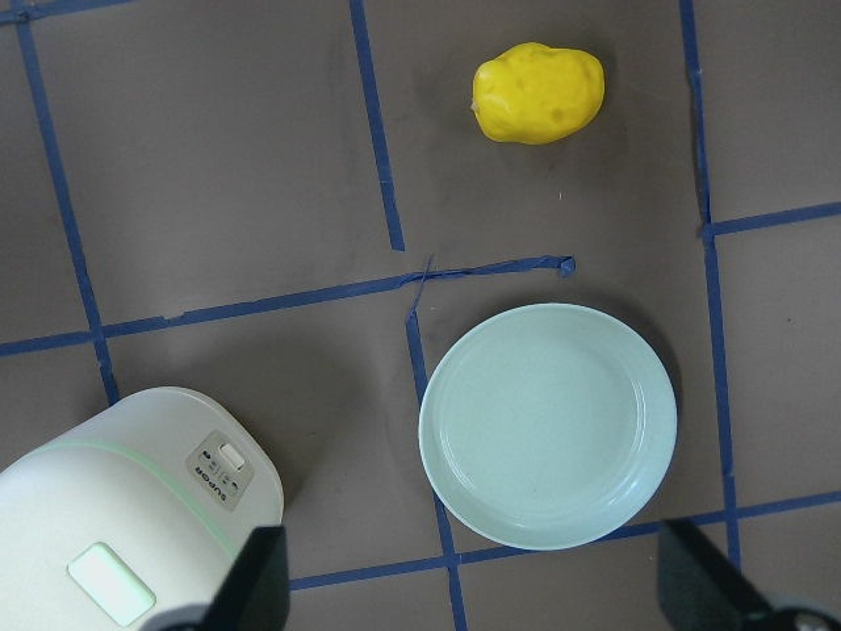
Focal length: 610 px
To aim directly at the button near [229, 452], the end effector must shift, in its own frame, down.
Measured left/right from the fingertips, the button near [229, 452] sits 14.6 cm to the left.
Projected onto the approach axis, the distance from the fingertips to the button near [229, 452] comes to 25.1 cm.
